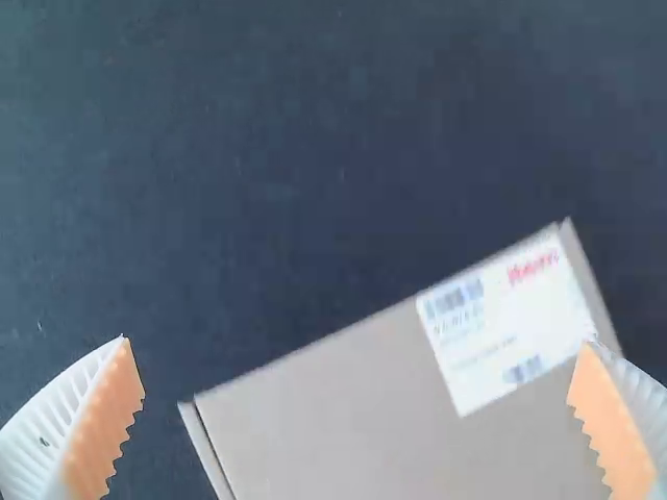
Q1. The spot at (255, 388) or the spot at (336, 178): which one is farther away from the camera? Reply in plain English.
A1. From the camera's viewpoint, the farther of the spot at (255, 388) and the spot at (336, 178) is the spot at (336, 178).

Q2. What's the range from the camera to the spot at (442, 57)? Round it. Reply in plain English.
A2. The spot at (442, 57) sits 39 centimeters from the camera.

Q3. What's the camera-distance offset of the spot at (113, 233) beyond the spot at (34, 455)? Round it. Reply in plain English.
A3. The spot at (113, 233) is farther from the camera than the spot at (34, 455) by 25 centimeters.

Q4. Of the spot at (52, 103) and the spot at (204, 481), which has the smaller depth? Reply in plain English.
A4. Looking at the spot at (52, 103) and the spot at (204, 481), the camera sits closer to the spot at (204, 481).

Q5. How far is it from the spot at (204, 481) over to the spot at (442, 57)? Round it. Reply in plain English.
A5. The Euclidean distance from the spot at (204, 481) to the spot at (442, 57) measures 33 centimeters.

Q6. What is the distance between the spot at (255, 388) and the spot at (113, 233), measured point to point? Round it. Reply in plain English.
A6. The estimated distance from the spot at (113, 233) to the spot at (255, 388) is 18 centimeters.

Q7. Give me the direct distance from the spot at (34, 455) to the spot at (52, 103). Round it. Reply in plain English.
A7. The spot at (52, 103) lies at a distance from the spot at (34, 455) of about 35 centimeters.

